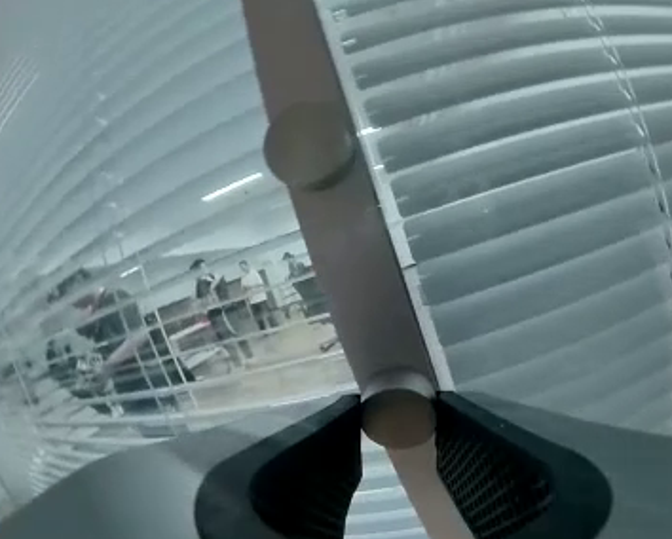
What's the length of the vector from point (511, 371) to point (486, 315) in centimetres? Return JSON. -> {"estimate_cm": 3.7}
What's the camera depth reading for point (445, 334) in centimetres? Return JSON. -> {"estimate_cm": 13.8}
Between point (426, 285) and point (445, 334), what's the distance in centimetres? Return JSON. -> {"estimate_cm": 2.8}
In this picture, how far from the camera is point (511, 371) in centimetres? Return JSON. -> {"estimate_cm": 13.1}
